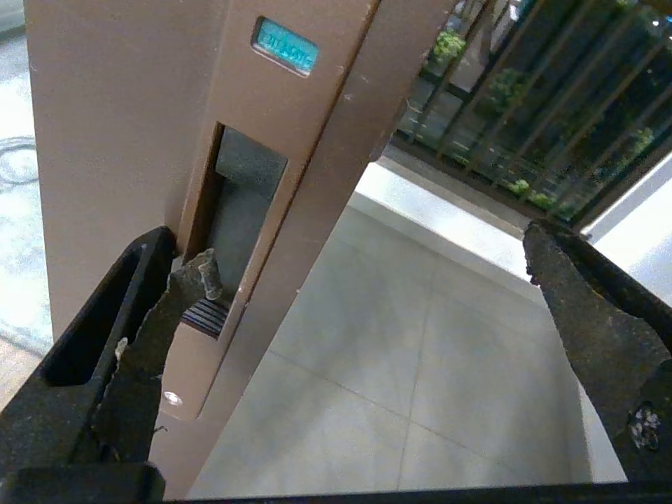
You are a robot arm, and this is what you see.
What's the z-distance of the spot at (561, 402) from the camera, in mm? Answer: 1535 mm.
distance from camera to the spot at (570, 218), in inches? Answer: 67.7 in.
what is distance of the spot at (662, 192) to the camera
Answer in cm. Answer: 146.7 cm.
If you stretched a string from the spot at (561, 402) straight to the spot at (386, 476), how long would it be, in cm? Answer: 72.3 cm.
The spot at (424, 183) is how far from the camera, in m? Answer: 1.800 m.
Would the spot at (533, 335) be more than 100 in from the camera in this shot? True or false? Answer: False.
